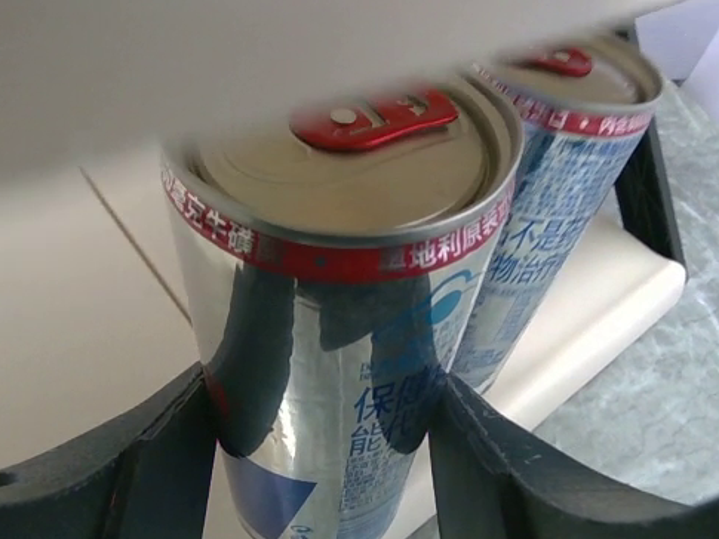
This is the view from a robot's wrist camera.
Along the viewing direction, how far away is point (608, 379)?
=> 11.2 in
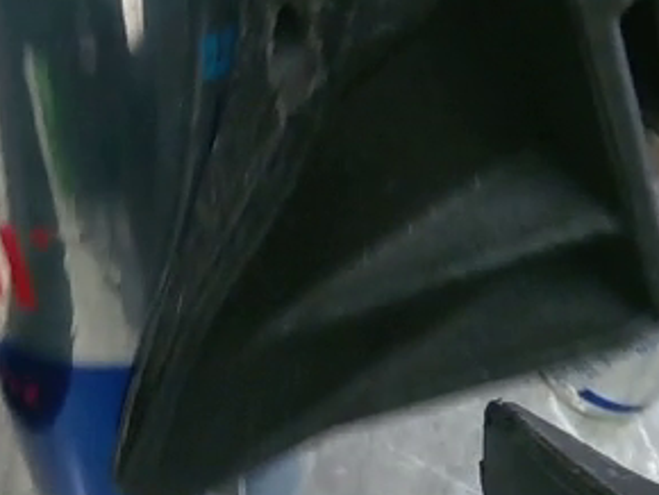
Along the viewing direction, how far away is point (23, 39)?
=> 3.5 in
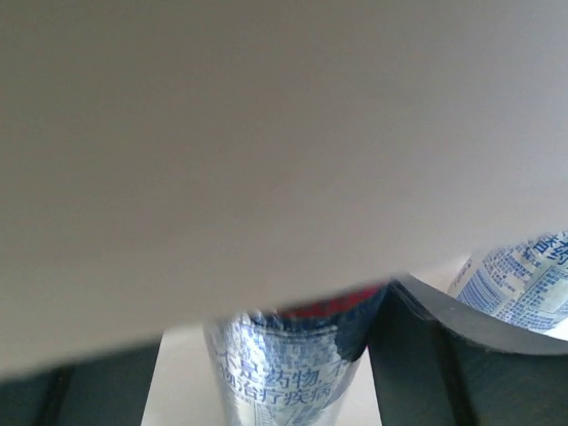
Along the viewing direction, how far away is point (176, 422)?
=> 7.0 in
